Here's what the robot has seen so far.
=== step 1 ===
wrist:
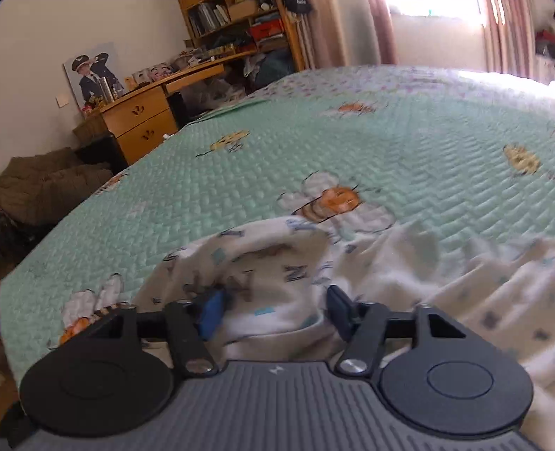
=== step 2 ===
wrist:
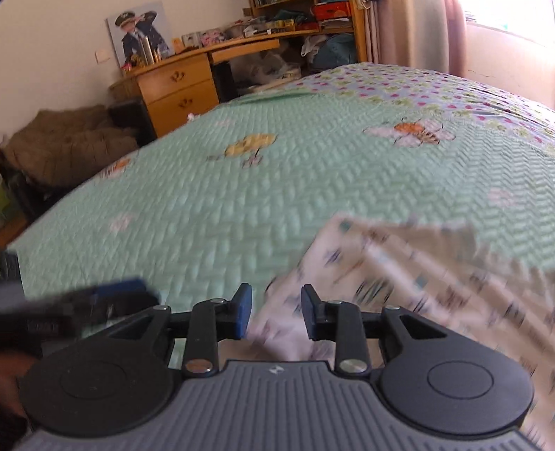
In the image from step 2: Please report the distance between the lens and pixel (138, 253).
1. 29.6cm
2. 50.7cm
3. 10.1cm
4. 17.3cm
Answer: 1
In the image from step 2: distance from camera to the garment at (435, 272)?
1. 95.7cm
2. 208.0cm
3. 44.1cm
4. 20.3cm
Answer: 4
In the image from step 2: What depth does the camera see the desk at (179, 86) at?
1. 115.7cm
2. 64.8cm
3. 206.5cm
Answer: 1
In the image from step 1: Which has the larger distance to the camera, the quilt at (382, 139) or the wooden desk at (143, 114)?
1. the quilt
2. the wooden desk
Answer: 2
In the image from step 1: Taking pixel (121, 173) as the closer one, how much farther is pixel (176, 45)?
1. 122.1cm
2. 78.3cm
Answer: 1
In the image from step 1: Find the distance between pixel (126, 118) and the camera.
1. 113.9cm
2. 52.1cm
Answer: 1
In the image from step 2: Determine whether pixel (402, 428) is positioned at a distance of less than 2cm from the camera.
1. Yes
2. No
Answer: 2
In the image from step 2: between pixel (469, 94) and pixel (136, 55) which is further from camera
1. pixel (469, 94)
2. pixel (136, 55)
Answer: 2
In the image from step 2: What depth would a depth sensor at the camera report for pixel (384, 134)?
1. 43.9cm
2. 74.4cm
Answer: 1
